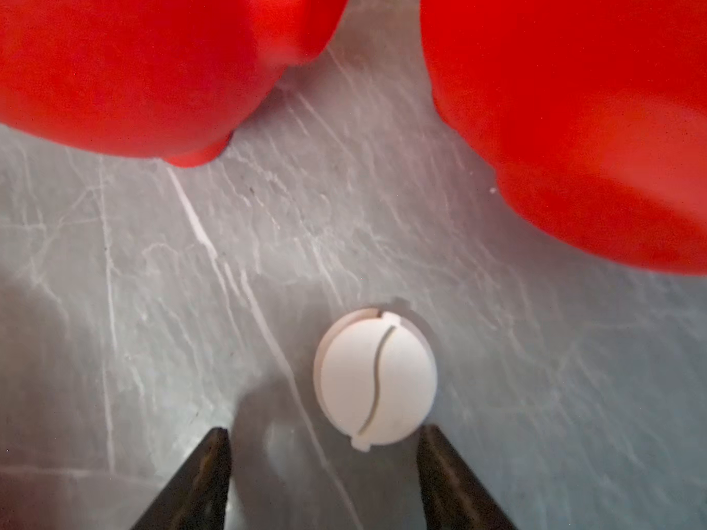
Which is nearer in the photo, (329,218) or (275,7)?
(275,7)

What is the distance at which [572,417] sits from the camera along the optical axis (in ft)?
0.346

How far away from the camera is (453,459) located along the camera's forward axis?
0.084 metres

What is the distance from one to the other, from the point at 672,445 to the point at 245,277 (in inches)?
5.07

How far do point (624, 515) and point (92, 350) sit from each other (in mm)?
159

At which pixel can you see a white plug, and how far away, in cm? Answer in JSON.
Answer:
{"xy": [375, 378], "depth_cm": 10.1}

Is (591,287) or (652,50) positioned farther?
(591,287)

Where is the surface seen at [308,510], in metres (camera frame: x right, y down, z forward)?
(-0.013, 0.065, 0.101)

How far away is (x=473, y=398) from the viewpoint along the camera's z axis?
10.5 cm

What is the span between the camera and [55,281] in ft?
0.342

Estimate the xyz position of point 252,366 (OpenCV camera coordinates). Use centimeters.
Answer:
(-3.1, 2.8, 10.4)

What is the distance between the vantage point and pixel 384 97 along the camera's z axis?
0.113 meters

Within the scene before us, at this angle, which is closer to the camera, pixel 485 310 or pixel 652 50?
pixel 652 50

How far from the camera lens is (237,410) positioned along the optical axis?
0.103 metres

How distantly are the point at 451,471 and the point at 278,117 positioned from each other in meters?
0.104

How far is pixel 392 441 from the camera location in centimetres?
10.1

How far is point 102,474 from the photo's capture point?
0.327 feet

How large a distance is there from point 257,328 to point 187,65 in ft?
0.232
